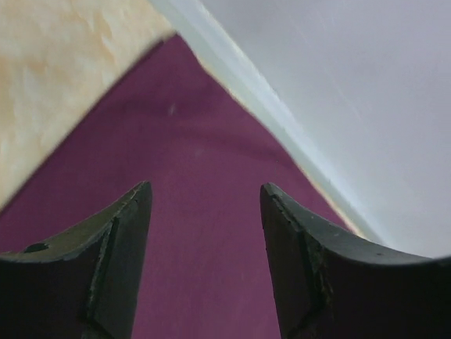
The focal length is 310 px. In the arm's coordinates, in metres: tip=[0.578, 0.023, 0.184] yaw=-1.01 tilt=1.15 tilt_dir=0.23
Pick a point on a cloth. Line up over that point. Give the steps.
Cloth: at (166, 128)
Going straight down, the gripper lands at: (106, 197)
Gap right in the picture ≈ 0.058 m
Gap up in the picture ≈ 0.071 m
Picture right, in the arm's axes = (cos(yaw), sin(yaw)) = (cos(-1.01), sin(-1.01)) = (0.532, -0.847)
Picture up, in the arm's axes = (-sin(yaw), cos(yaw)) = (0.847, 0.532)
Move = gap right × picture right + gap up × picture up = 0.058 × (0.532, -0.847) + 0.071 × (0.847, 0.532) = (0.091, -0.011) m
Target = tip + move = (0.578, 0.023) + (0.091, -0.011) = (0.669, 0.012) m
Distance to move = √(0.091² + (-0.011)²) = 0.092 m
Already lined up (within 0.02 m)? 0.092 ≥ 0.02, so no
